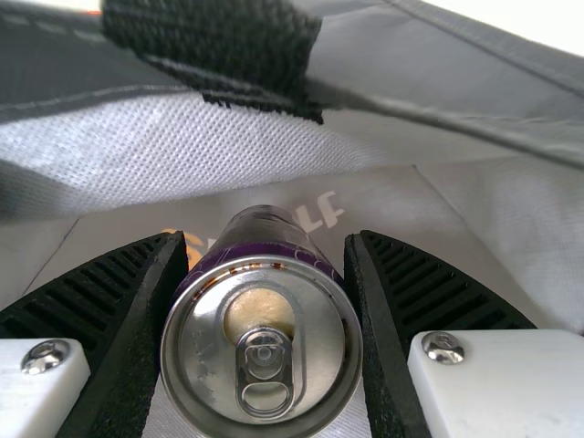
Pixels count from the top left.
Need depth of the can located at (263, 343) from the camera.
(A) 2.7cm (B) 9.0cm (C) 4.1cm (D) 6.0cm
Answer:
(B) 9.0cm
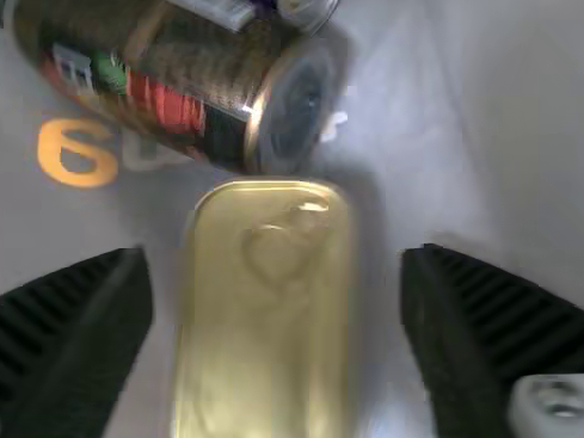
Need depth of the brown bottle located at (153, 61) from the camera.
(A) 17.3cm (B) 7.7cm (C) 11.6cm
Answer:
(A) 17.3cm
